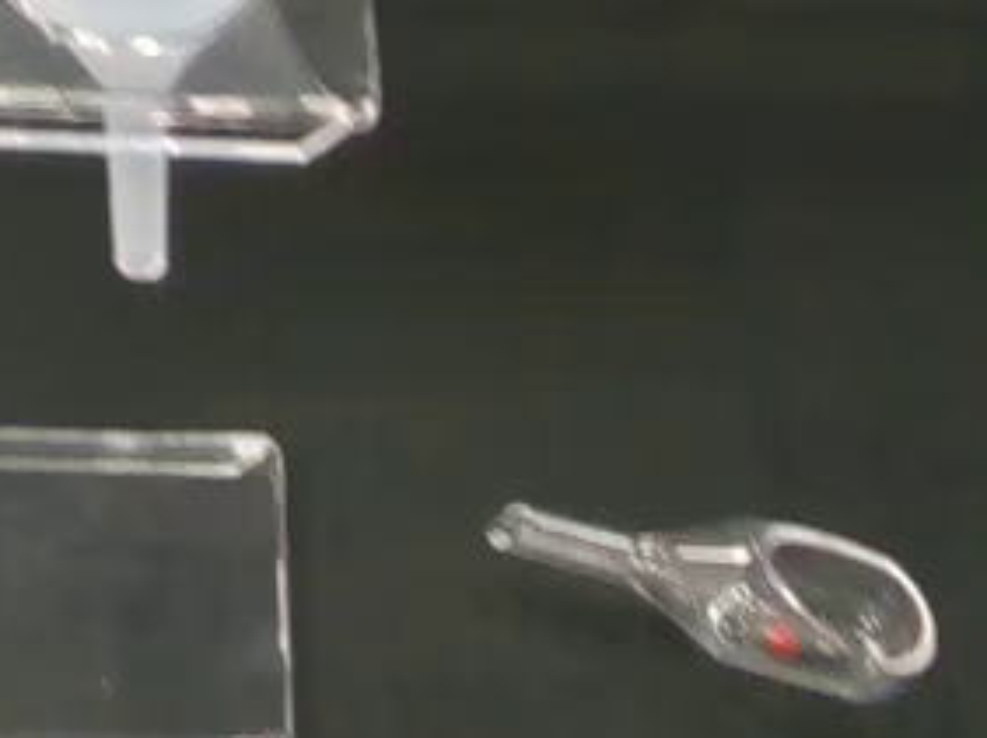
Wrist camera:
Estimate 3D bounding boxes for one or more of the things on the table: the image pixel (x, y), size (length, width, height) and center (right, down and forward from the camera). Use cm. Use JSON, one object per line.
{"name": "small clear glass scoop", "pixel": [796, 606], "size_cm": [10.5, 3.0, 2.3], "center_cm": [5.1, 5.3, 52.0]}

